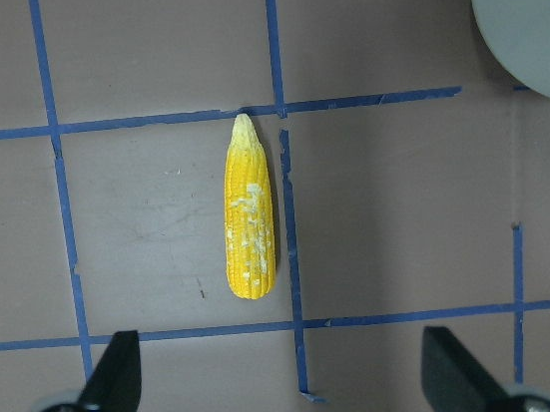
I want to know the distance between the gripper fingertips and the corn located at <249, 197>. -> 27.7 cm
